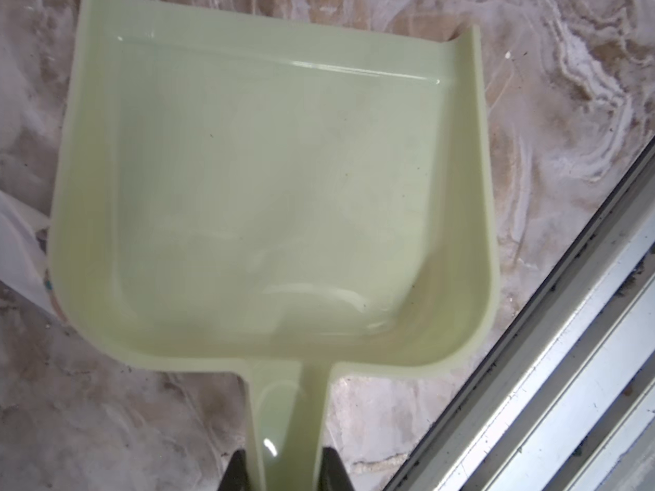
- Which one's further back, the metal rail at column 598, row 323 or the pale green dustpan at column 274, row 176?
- the metal rail
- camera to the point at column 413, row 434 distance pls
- 5.8 inches
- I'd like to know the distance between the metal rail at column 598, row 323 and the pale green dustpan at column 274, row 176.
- 5.8 inches
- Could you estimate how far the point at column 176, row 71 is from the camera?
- 4.7 inches
